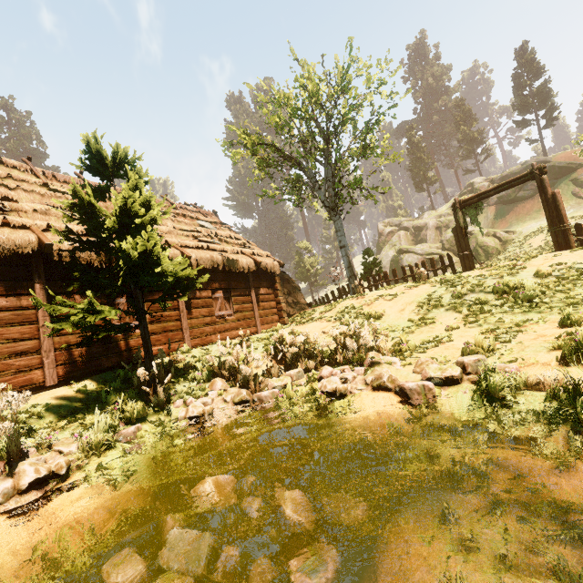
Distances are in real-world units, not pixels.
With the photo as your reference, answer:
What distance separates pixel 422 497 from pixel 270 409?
358cm

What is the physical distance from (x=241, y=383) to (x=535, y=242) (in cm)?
3267

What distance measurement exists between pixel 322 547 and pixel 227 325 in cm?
1016

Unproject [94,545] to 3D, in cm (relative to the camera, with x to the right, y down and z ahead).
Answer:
(-208, 268, 307)

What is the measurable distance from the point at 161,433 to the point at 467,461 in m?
5.09

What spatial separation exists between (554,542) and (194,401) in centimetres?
599

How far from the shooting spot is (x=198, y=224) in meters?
14.5

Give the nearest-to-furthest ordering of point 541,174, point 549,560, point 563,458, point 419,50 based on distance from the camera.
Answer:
point 549,560
point 563,458
point 541,174
point 419,50

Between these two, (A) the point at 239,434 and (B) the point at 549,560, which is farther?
(A) the point at 239,434

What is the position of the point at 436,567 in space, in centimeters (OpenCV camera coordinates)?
(110, 209, 221)

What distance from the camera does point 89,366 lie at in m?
7.88

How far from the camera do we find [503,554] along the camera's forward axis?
2201 mm

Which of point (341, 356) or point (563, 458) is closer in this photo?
point (563, 458)

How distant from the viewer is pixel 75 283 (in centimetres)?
675

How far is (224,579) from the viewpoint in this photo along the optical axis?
2.60 m

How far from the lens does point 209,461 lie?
463 cm

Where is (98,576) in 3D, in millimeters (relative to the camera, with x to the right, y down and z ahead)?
(-1908, 2819, 2887)

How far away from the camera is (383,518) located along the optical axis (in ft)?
9.45

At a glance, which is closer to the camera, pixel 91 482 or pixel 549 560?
pixel 549 560

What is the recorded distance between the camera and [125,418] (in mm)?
5512

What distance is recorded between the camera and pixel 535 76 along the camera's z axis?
3981 cm

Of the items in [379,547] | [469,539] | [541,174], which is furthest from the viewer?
[541,174]

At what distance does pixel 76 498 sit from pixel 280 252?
76.1m
